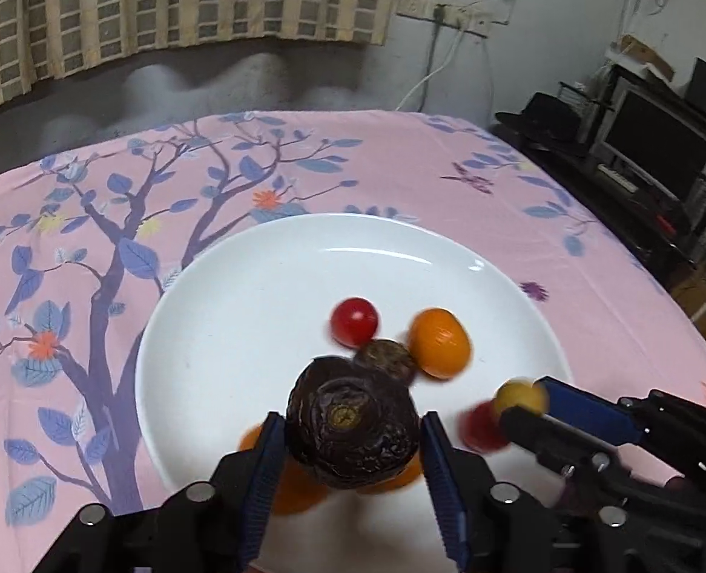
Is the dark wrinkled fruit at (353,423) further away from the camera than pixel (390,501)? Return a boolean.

false

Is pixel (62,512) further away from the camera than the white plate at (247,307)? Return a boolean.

false

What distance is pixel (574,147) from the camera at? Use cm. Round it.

Somewhere near 98 cm.

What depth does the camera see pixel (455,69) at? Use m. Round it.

Somewhere near 0.98 m.

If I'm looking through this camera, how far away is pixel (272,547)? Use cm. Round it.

Roughly 13 cm from the viewpoint.

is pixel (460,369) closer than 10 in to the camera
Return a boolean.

true

